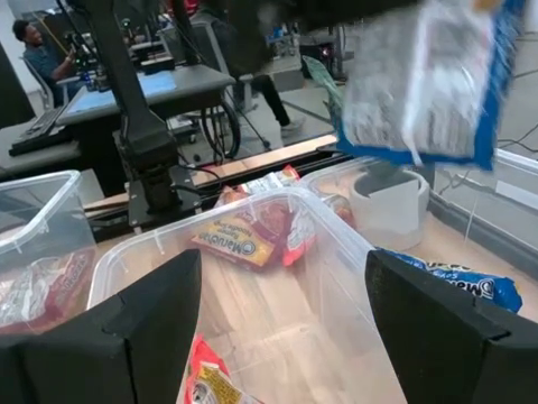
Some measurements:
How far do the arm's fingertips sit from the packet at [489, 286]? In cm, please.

21.7 centimeters

